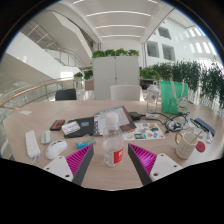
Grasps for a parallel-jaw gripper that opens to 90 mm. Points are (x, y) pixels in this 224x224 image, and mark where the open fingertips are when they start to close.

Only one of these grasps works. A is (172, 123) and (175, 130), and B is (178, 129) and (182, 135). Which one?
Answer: A

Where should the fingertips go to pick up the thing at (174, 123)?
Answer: [[171, 124], [176, 130]]

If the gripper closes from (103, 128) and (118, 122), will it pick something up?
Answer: Yes

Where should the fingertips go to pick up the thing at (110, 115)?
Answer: [[102, 132], [122, 120]]

